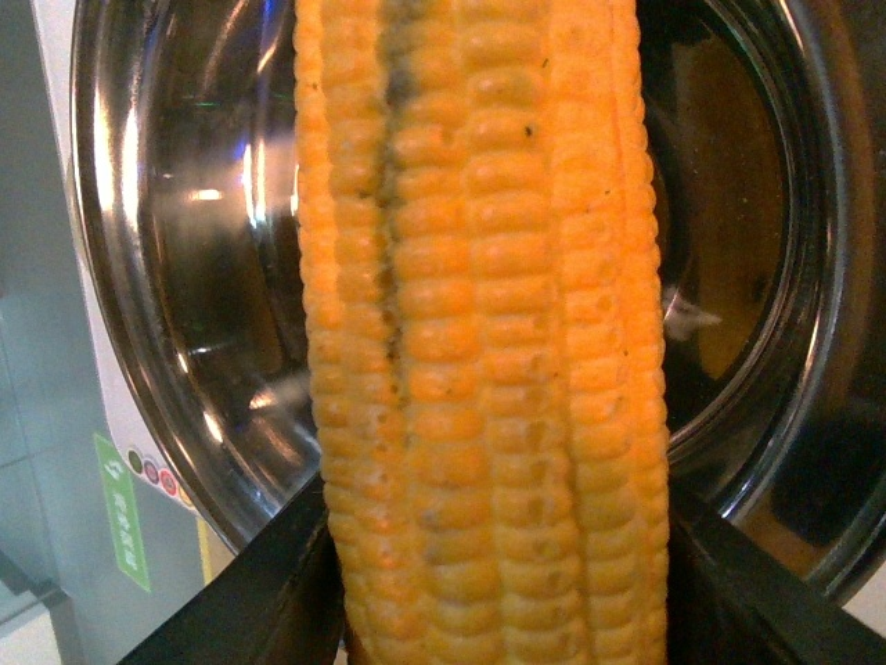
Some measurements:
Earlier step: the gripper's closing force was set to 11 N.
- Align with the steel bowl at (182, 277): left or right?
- left
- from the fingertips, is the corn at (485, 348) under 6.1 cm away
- yes
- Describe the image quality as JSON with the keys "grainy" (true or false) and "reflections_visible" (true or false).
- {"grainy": true, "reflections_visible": true}
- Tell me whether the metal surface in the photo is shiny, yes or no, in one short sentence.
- Yes, the metal surface is shiny.
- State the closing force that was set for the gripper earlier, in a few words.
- 11 N
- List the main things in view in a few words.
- corn cob, shiny metal bowl, green label, dark gripper fingers
